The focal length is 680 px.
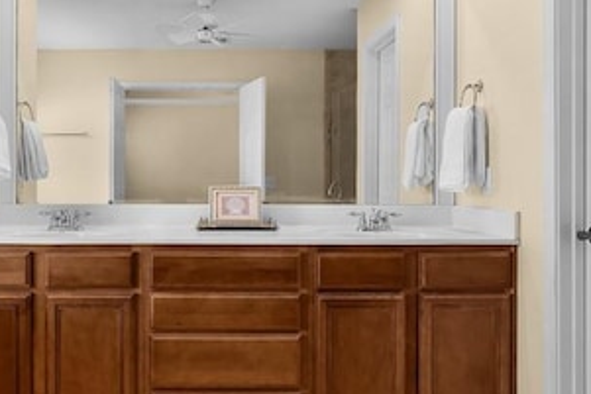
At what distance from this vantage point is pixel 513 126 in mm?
2564

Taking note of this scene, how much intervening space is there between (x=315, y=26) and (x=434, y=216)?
101 centimetres

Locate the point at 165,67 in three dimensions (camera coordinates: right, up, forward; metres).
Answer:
(-0.59, 0.58, 3.01)

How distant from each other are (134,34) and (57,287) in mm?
1224

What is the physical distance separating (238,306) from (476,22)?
1.53 meters

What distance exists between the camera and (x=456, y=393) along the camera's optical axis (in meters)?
2.58

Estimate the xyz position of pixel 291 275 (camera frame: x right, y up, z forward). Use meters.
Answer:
(-0.02, -0.29, 2.51)

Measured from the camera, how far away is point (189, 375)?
2465 millimetres

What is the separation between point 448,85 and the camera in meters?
3.12

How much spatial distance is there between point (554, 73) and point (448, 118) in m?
0.62

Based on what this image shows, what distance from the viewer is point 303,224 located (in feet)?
10.2

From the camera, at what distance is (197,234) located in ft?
8.31

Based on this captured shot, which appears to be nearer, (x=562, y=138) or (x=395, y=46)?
(x=562, y=138)

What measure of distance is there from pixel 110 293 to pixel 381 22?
5.54 feet

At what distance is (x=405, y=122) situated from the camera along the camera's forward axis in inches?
123

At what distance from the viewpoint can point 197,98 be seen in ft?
9.90

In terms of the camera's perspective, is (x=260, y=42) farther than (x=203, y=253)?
Yes

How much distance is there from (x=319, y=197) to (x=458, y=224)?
0.61 metres

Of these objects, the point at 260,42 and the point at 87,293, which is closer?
the point at 87,293

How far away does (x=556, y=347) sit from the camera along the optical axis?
7.49 feet

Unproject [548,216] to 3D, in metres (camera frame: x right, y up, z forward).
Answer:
(0.80, -0.06, 2.29)
